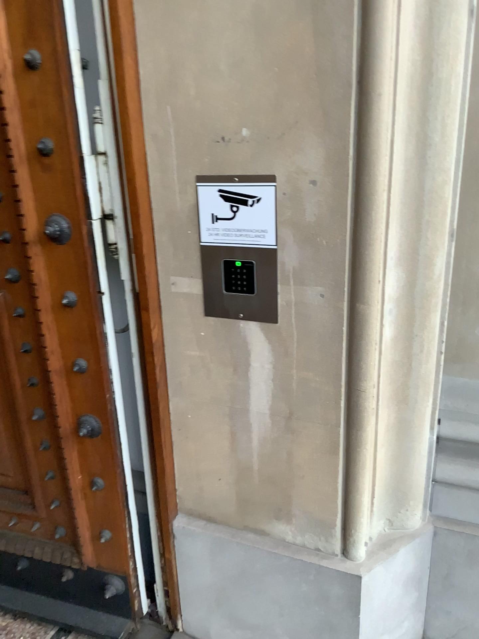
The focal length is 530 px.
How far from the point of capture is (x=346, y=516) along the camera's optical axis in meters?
1.40

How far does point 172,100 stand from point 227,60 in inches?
6.3

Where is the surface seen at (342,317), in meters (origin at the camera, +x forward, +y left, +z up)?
(1.22, -0.24, -0.01)

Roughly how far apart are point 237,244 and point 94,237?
14.7 inches

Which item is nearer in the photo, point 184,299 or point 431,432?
point 184,299

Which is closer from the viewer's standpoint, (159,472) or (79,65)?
(79,65)

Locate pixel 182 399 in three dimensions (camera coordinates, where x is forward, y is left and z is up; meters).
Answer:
(1.49, 0.16, -0.24)

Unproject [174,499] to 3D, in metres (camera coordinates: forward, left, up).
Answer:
(1.62, 0.19, -0.57)

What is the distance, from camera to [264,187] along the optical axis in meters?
1.19

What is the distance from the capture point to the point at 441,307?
135 cm

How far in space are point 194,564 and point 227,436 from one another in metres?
0.47

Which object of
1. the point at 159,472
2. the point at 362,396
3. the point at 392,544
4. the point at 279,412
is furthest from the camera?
the point at 159,472

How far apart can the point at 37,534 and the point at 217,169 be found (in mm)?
1325

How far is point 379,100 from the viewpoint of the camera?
3.48 feet

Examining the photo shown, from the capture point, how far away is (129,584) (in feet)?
5.57

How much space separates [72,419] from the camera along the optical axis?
1.52 metres

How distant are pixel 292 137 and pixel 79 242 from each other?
0.58 meters

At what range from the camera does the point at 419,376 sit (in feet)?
4.56

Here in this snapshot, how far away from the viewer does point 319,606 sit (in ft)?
4.81

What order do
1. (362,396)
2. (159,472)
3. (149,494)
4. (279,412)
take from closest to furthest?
(362,396) < (279,412) < (159,472) < (149,494)

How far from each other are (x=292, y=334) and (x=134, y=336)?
0.45m

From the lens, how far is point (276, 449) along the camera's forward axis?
4.61ft

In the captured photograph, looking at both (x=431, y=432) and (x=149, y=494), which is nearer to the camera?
(x=431, y=432)
